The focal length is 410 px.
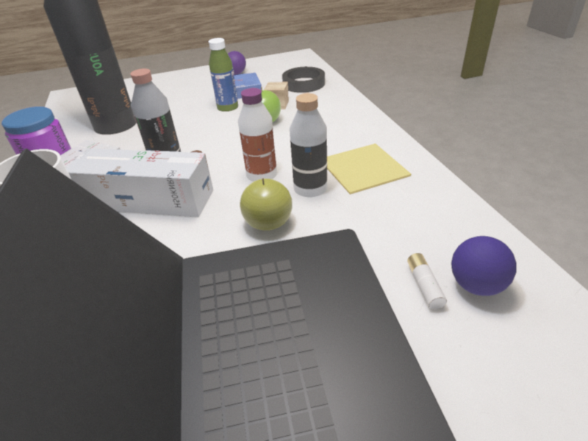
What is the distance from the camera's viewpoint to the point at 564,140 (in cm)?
191.8

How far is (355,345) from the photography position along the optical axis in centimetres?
41.7

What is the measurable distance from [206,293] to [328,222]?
0.659ft

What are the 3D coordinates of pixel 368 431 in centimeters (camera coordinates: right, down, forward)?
(6.4, 18.0, 35.2)

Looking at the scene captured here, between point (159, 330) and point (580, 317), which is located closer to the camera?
point (159, 330)

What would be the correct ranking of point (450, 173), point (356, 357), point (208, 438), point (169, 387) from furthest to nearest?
point (450, 173) → point (356, 357) → point (169, 387) → point (208, 438)

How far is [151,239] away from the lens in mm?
493

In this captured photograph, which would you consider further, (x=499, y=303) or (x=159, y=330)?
(x=499, y=303)

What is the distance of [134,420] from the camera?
328 mm

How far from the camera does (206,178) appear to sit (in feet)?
2.06

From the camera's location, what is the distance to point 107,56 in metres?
0.76

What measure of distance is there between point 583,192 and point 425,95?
1051mm

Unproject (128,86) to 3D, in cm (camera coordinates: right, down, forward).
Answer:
(-41.1, -33.4, 102.8)

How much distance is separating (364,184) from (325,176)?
6.7 centimetres

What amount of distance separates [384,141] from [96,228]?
513 mm

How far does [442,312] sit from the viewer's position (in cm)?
45.6

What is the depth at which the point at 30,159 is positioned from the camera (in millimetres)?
398

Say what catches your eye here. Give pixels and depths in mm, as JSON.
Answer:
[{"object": "jar", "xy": [35, 131], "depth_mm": 677}, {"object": "bottle", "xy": [309, 148], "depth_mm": 577}, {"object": "battery", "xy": [426, 281], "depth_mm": 464}]
